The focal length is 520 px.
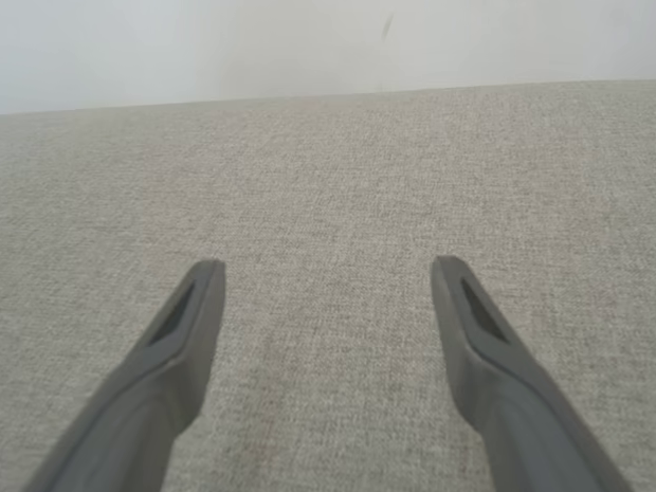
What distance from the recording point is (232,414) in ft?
0.42

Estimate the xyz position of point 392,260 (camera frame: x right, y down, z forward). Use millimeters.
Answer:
(20, 5, 163)

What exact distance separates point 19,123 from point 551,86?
336mm

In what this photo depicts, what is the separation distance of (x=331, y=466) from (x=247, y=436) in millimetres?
22

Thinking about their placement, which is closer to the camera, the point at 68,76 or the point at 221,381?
the point at 221,381

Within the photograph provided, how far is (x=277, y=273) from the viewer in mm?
168

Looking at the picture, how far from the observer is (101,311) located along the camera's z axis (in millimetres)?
166

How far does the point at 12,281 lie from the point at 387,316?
0.447 ft

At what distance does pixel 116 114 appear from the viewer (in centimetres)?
34.2

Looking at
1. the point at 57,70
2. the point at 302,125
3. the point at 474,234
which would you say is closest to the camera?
the point at 474,234

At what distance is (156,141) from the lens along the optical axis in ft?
0.93

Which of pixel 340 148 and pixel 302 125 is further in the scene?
pixel 302 125

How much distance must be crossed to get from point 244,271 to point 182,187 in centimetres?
7.2

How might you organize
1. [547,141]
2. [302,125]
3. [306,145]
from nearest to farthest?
[547,141], [306,145], [302,125]

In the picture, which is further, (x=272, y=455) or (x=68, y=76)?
(x=68, y=76)

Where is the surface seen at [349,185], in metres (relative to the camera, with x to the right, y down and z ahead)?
(0.009, -0.024, 0.205)

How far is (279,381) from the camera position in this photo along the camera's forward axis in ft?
0.44

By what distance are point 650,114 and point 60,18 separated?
513mm

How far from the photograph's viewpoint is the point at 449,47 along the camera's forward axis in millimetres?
436

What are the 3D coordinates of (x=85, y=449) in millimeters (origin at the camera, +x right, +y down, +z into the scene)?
(-32, 27, 69)

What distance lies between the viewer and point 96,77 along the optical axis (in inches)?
21.05

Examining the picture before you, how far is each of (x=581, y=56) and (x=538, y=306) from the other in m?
0.35

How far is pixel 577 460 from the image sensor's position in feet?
0.21
